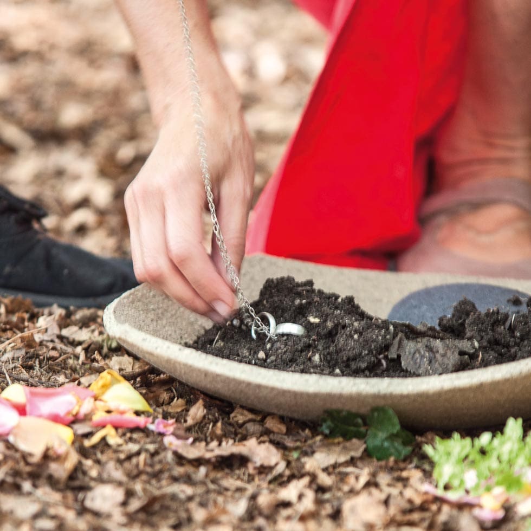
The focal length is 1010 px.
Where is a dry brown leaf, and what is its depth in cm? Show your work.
Position in the image: (230, 449)
Opposite edges: (172, 448), (281, 455)
Size in pixels = sqrt((281 - 172)^2 + (455 - 448)^2) = 109 px
Real size: about 6.7 cm
Depth = focal length * real size / size in pixels = 1010 * 6.7 / 109 = 62.1 cm
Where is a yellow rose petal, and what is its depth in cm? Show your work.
Position in the image: (39, 435)
Opposite edges: (8, 436), (73, 434)
Size in pixels = sqrt((73 - 8)^2 + (436 - 434)^2) = 65 px
Real size: about 3.9 cm
Depth = focal length * real size / size in pixels = 1010 * 3.9 / 65 = 60.6 cm
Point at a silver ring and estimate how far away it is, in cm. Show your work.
Position in the image: (290, 329)
Opposite edges: (275, 328), (305, 330)
Size in pixels = sqrt((305 - 275)^2 + (330 - 328)^2) = 30 px
Real size: about 2.1 cm
Depth = focal length * real size / size in pixels = 1010 * 2.1 / 30 = 70.7 cm
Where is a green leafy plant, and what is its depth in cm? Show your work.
Position in the image: (370, 431)
Opposite edges: (323, 416), (412, 444)
Size in pixels = sqrt((412 - 323)^2 + (444 - 416)^2) = 93 px
Real size: about 5.6 cm
Depth = focal length * real size / size in pixels = 1010 * 5.6 / 93 = 60.8 cm
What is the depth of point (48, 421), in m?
0.611
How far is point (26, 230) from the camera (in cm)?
89.0
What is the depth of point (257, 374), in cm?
59.5
